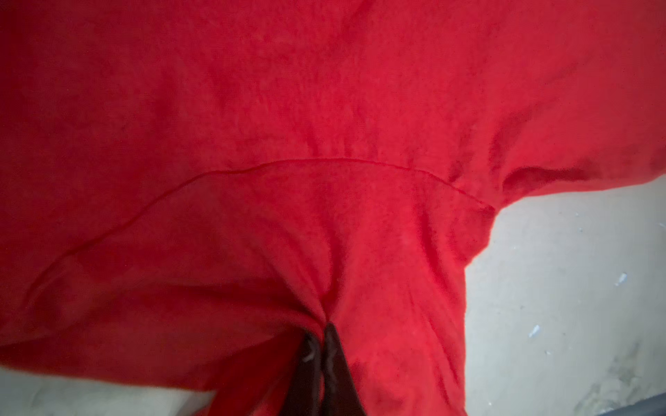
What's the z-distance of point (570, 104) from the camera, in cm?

Approximately 13 cm.

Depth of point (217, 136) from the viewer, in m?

Approximately 0.08 m.

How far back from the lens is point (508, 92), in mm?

Approximately 115 mm.

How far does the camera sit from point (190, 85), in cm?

Approximately 8 cm.

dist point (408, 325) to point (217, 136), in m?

Approximately 0.12 m.

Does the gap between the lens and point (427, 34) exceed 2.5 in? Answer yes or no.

Yes.

